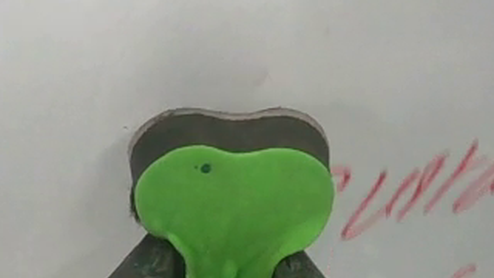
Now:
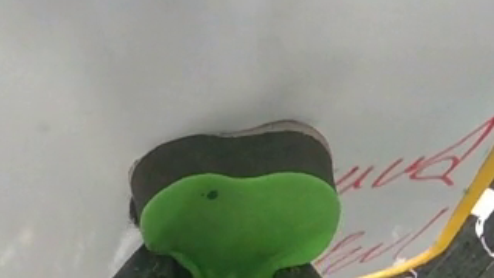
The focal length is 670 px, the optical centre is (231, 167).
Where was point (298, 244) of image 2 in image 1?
moved
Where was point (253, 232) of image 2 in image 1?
moved
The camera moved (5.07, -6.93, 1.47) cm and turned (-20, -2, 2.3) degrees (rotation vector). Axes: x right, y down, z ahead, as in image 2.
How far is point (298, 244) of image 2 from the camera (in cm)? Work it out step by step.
Same point in image 1: it moved, so can't triangulate
Estimated depth ≈ 13.1 cm
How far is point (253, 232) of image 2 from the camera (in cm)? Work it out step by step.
Same point in image 1: it moved, so can't triangulate
Estimated depth ≈ 12.9 cm
